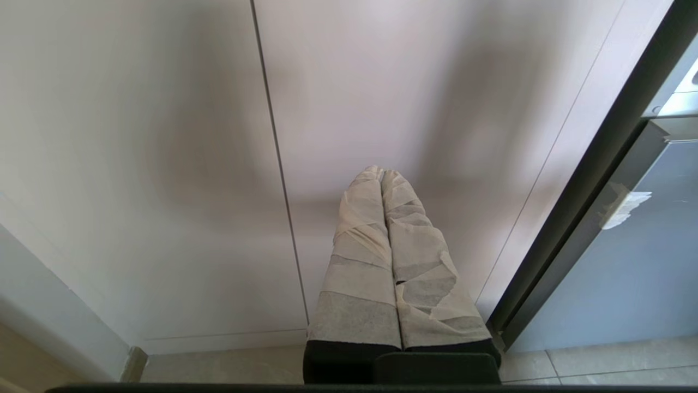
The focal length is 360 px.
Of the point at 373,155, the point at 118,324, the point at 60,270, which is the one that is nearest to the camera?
the point at 373,155

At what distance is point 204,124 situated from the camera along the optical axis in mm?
523

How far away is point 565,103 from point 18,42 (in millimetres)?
731

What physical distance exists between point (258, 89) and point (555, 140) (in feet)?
1.60

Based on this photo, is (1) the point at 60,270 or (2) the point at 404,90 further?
(1) the point at 60,270

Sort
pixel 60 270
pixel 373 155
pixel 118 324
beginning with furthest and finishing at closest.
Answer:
pixel 118 324, pixel 60 270, pixel 373 155

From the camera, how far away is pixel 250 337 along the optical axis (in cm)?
106.6

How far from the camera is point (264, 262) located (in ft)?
2.58

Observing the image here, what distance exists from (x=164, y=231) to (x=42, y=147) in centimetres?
23.2

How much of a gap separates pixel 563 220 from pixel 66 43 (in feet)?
2.93

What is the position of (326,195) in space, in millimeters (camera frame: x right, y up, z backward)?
(-38, 7, -650)

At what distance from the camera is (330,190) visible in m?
0.64

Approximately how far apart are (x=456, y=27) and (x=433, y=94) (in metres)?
0.09

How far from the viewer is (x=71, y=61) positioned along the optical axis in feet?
1.46

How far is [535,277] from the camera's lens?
884 mm

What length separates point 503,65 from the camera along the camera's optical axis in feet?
1.61

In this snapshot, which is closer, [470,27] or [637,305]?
[470,27]

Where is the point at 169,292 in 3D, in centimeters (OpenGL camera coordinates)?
(-42.2, -22.2, -85.0)

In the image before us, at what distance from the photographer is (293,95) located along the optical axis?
0.50 m

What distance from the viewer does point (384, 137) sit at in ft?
1.85

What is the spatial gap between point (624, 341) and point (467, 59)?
1116 millimetres

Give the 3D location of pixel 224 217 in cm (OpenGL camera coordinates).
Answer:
(-23.0, -3.4, -67.2)

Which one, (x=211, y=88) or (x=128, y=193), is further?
(x=128, y=193)
